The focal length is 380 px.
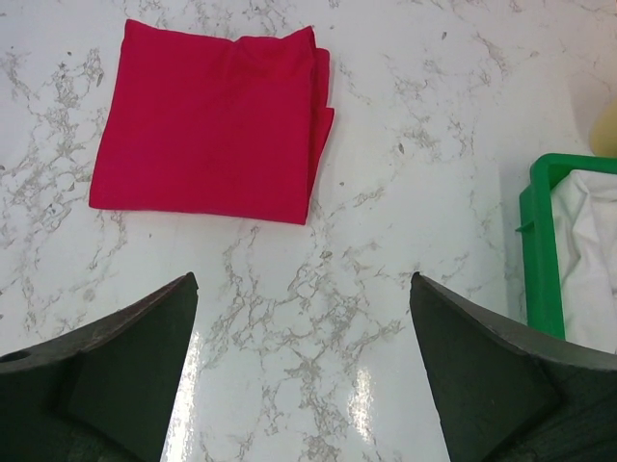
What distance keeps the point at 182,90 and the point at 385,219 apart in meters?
0.26

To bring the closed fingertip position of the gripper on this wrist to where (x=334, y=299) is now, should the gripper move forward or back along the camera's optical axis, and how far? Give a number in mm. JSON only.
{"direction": "forward", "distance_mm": 226}

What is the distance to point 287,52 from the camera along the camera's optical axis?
407 mm

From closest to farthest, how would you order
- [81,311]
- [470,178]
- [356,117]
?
[81,311], [470,178], [356,117]

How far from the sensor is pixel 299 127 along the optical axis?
39.4cm

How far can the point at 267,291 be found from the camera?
1.243 ft

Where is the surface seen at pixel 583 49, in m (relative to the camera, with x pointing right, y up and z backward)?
(0.343, 0.226, -0.462)

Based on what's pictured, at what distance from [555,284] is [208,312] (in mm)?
314

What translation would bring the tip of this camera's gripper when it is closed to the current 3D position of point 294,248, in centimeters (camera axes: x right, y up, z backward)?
(-1.1, 0.3, -24.3)

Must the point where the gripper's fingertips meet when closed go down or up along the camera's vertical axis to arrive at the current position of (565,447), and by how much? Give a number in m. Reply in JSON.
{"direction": "down", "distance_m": 0.016}

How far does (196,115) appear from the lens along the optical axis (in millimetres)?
404

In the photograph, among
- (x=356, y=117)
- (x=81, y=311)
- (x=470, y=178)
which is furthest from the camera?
(x=356, y=117)

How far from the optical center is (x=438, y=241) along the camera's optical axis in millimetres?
390

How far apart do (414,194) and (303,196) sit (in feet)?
0.40

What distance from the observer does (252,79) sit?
1.359 feet

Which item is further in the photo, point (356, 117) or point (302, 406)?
point (356, 117)

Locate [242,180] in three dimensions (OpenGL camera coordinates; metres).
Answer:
(-0.066, 0.053, -0.388)

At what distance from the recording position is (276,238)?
0.40 metres

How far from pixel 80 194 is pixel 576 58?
2.007 feet

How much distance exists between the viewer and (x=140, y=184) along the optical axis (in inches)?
15.23

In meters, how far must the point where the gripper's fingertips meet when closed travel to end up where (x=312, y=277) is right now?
0.23

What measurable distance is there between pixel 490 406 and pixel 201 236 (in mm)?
350

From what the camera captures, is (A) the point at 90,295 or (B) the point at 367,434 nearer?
(B) the point at 367,434

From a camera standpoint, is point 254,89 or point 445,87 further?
point 445,87

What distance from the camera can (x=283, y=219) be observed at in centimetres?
38.6

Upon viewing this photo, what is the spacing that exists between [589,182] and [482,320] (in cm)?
33.9

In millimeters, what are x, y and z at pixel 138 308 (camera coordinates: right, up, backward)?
(-48, -22, -107)
